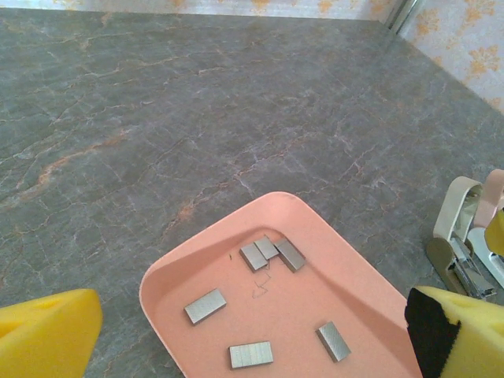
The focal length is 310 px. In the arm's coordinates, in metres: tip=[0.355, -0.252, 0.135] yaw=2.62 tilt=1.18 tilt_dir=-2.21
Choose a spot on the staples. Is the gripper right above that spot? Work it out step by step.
Staples: pixel (205, 305)
Spot straight below the gripper: below the picture
Gap right in the picture ≈ -0.001 m
Gap up in the picture ≈ 0.040 m
Picture right, in the arm's axes = (cos(yaw), sin(yaw)) = (cos(2.62), sin(2.62)) = (-0.867, 0.498)
Picture up, in the arm's axes = (-sin(yaw), cos(yaw)) = (-0.498, -0.867)
Move = gap right * picture right + gap up * picture up = -0.001 * (-0.867, 0.498) + 0.040 * (-0.498, -0.867) = (-0.019, -0.035) m
Target = tip + move = (0.355, -0.252) + (-0.019, -0.035) = (0.336, -0.287) m
Distance to move = sqrt((-0.019)^2 + (-0.035)^2) = 0.040 m
Lined up (within 0.02 m)? 0.040 >= 0.02, so no
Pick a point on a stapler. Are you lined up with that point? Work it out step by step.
Stapler: pixel (496, 191)
Spot straight below the gripper: below the picture
Gap right in the picture ≈ 0.244 m
Gap up in the picture ≈ 0.146 m
Picture right, in the arm's axes = (cos(yaw), sin(yaw)) = (cos(2.62), sin(2.62)) = (-0.867, 0.498)
Picture up, in the arm's axes = (-sin(yaw), cos(yaw)) = (-0.498, -0.867)
Move = gap right * picture right + gap up * picture up = 0.244 * (-0.867, 0.498) + 0.146 * (-0.498, -0.867) = (-0.284, -0.005) m
Target = tip + move = (0.355, -0.252) + (-0.284, -0.005) = (0.071, -0.257) m
Distance to move = sqrt((-0.284)^2 + (-0.005)^2) = 0.284 m
Lined up (within 0.02 m)? 0.284 >= 0.02, so no
